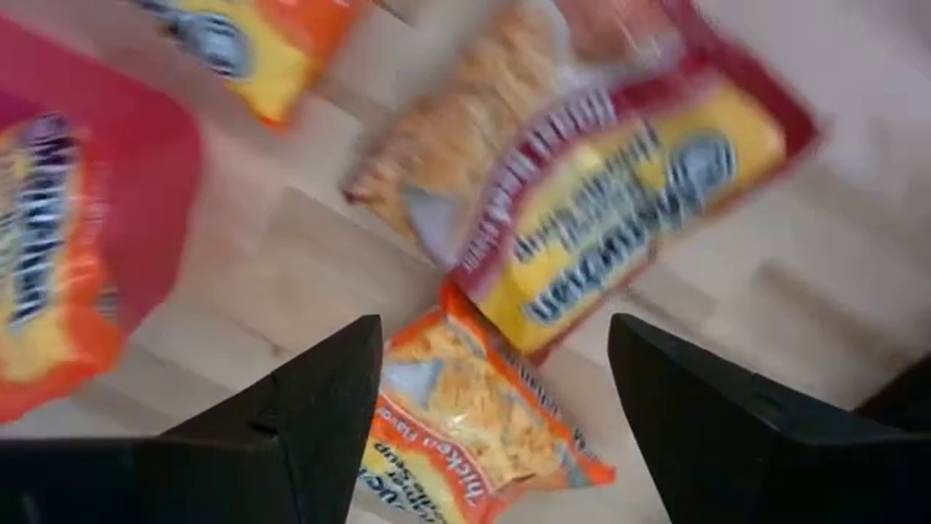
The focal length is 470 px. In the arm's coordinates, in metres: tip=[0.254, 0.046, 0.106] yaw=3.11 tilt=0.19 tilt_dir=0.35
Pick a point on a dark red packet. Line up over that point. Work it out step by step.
Dark red packet: at (626, 189)
Spot straight below the gripper: (528, 221)
Offset right in the image ≈ 0.035 m
Offset up in the image ≈ 0.013 m
Image right, in the arm's axes = (cos(yaw), sin(yaw)) = (cos(3.11), sin(3.11)) = (-1.000, 0.032)
Image up, in the arm's axes = (-sin(yaw), cos(yaw)) = (-0.032, -1.000)
Move = offset right × image right + offset up × image up = 0.035 × (-1.000, 0.032) + 0.013 × (-0.032, -1.000) = (-0.035, -0.012) m
New position = tip + move = (0.254, 0.046) + (-0.035, -0.012) = (0.219, 0.034) m
Length of the move = √((-0.035)² + (-0.012)²) = 0.037 m
Already lined up (within 0.02 m)? 0.037 ≥ 0.02, so no
